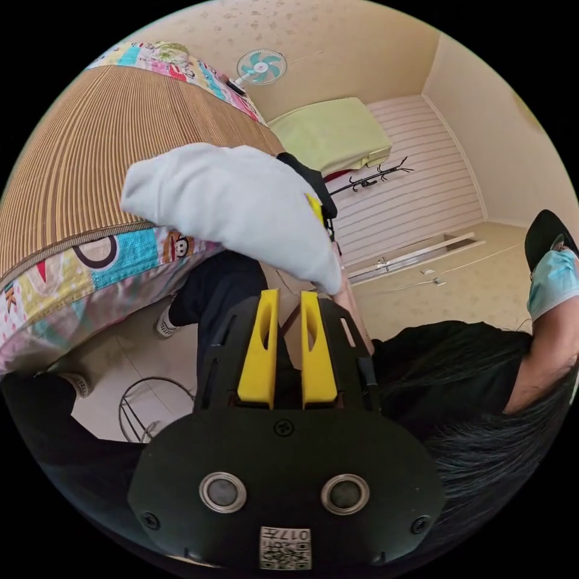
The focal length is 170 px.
Prompt: When you look at this photo, can you tell me which of the two, the spot at pixel (306, 160) or the spot at pixel (374, 218), is positioned farther away from the camera that took it?
Response: the spot at pixel (374, 218)

Prompt: Is the spot at pixel (418, 234) more than 6 metres from where the picture was taken? Answer yes or no.
Response: no

Prompt: How far is the spot at pixel (362, 199) from where the picture was taken?
Response: 2.59 metres

Prompt: Can you measure the spot at pixel (406, 219) to the spot at pixel (380, 191)?
Response: 0.68 metres

Prompt: Depth to the spot at pixel (406, 219), please.
Response: 2.50 metres

Prompt: Say the depth of the spot at pixel (380, 191).
Response: 2.43 metres

Prompt: please estimate depth for the spot at pixel (425, 209)
Response: 2.30 metres

Prompt: The spot at pixel (362, 199) to the spot at pixel (425, 209), how far?
Response: 1.23 metres

